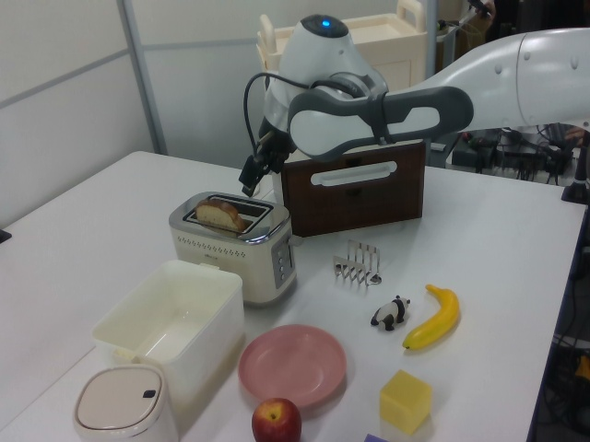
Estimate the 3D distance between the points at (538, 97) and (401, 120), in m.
0.16
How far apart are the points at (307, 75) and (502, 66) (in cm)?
28.5
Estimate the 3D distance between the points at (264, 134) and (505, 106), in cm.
41.4
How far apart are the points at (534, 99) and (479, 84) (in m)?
0.06
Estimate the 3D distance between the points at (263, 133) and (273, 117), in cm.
5.3
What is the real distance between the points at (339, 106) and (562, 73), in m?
0.27
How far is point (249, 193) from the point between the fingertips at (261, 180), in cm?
5.4
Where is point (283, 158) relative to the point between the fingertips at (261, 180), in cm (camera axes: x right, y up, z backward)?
4.2, 4.2, 0.0
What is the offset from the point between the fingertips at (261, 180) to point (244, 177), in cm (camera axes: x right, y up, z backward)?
-2.4, 0.1, 8.3
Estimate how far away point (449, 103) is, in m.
0.67
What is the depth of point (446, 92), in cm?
67.0
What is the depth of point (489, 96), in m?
0.67
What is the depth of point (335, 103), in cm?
74.2
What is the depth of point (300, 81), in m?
0.84
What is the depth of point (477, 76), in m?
0.67
